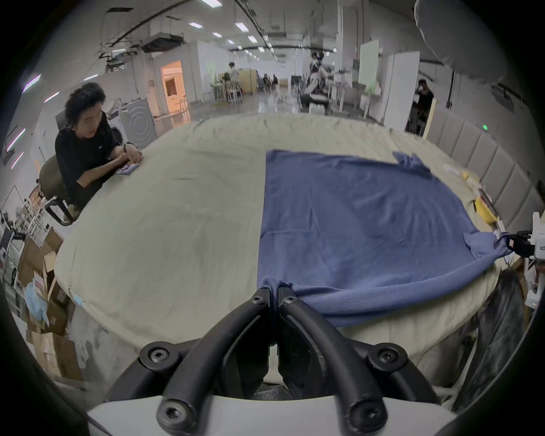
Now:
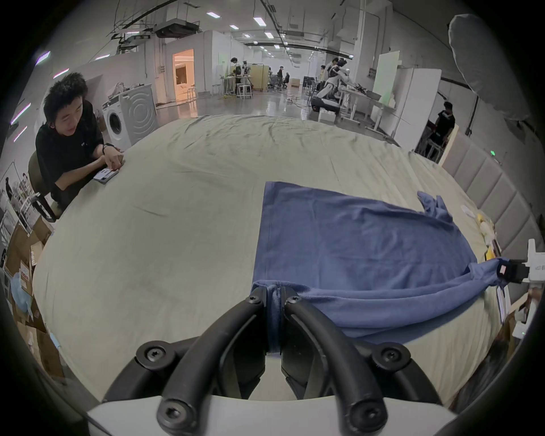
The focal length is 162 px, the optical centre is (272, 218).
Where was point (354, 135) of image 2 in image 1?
[337, 119]
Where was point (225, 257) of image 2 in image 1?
[244, 190]
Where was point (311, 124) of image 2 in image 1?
[299, 115]
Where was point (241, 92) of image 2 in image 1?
[232, 97]
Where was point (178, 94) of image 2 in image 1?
[171, 106]
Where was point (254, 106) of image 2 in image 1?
[246, 109]
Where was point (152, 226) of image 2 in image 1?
[185, 185]
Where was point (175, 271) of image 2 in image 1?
[208, 203]
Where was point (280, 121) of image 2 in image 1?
[272, 115]
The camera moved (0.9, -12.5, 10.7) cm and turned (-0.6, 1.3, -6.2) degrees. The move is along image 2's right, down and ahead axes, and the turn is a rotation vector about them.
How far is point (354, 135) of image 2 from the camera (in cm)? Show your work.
Match in image 1: (337, 119)
Lens distortion: too large to triangulate
Estimated depth ≈ 70.2 cm
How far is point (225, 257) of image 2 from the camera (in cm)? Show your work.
Match in image 1: (244, 190)
Lens distortion: small
Without the rotation = (244, 190) rotated by (0.6, -1.3, 6.2) degrees = (243, 185)
Parallax in y = 185 − 257 = -72 px
Pixels from centre = 185 − 218 = -33 px
Depth = (focal length × move down − pixels from centre × move ahead) ÷ parallax = (162 × (-12.5) − (-33) × 10.7) ÷ (-72) = (-2025 − (-353.1)) ÷ (-72) = -1671.9 ÷ (-72) = 23.2 cm
